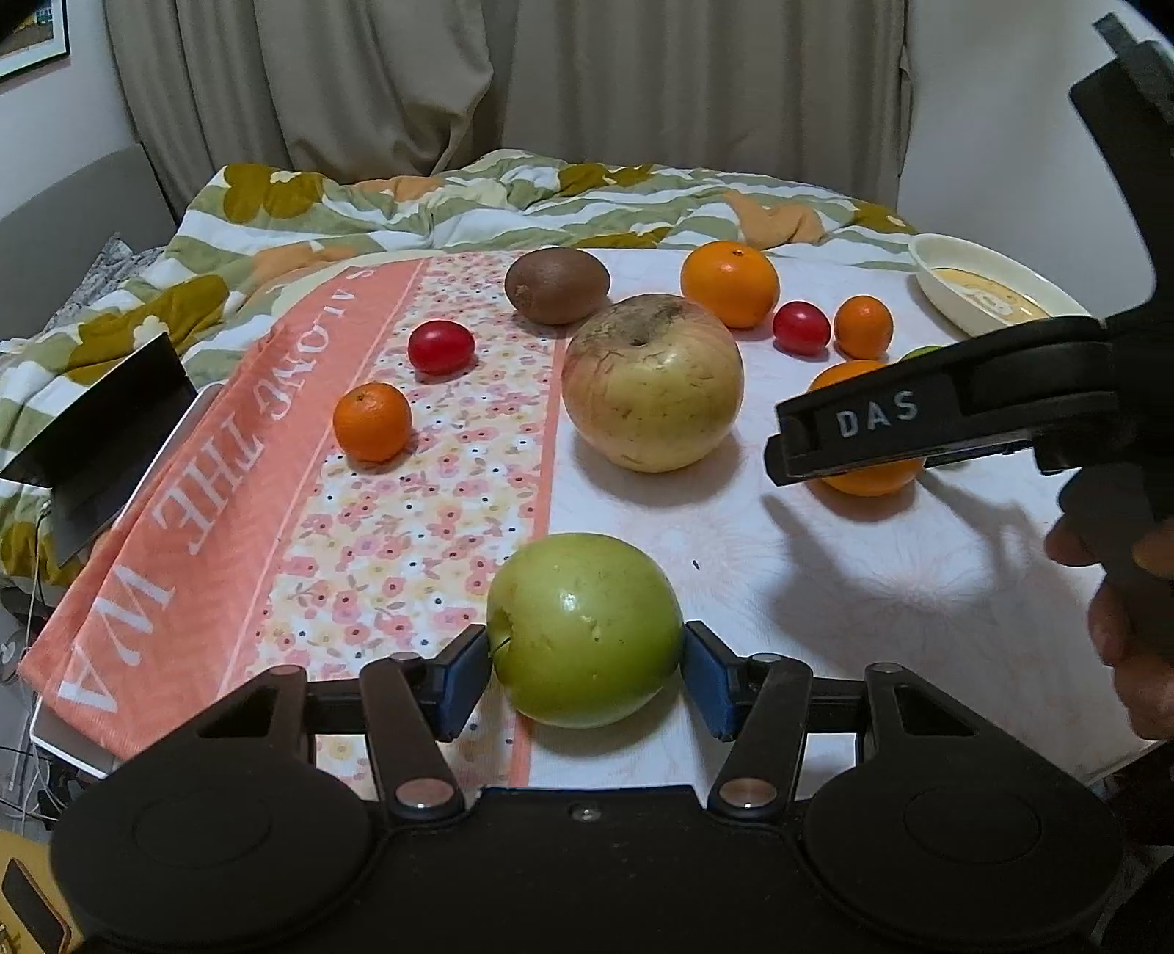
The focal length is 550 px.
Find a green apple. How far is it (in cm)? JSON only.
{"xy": [584, 628], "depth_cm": 12.6}
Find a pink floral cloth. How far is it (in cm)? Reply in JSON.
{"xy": [221, 514], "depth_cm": 20.3}
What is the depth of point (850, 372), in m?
0.197
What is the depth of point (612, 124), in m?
1.200
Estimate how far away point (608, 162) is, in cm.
128.7
